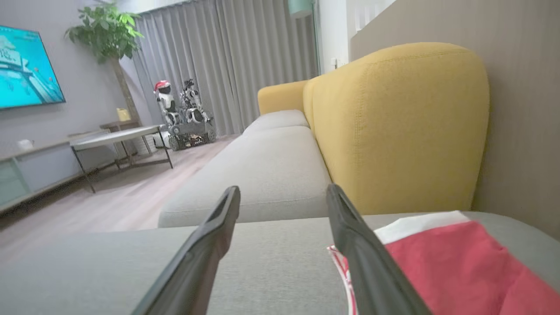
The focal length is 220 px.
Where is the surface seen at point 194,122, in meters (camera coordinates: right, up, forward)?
(-1.329, 0.811, 3.342)

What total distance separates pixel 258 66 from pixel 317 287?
3715mm

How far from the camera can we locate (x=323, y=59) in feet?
9.15

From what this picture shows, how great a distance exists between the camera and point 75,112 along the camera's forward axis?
2.41m

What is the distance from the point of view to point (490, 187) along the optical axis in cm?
47.8

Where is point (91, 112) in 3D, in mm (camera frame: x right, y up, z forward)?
(-2361, 777, 2612)

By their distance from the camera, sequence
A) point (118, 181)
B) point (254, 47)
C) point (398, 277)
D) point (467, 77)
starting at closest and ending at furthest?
1. point (398, 277)
2. point (467, 77)
3. point (118, 181)
4. point (254, 47)

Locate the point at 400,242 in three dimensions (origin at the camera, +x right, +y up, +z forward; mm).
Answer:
(114, -64, 201)

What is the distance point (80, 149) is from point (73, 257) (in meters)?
1.95

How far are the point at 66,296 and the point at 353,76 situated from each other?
2.213 feet

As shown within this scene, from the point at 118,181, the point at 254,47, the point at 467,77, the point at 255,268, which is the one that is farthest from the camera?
the point at 254,47

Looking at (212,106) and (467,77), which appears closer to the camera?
(467,77)

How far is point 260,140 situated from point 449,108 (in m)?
0.91

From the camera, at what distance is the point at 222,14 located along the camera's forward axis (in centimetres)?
322.7

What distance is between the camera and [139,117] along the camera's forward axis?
325.0cm

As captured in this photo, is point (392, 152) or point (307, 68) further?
point (307, 68)

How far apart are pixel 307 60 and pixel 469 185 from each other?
3411 millimetres

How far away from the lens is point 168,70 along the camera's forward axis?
3.54m

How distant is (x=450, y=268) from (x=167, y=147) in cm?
374.2

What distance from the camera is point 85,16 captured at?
8.183 ft

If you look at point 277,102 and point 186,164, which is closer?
point 186,164

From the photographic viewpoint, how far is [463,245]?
0.682 ft

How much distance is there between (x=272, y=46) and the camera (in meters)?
3.33
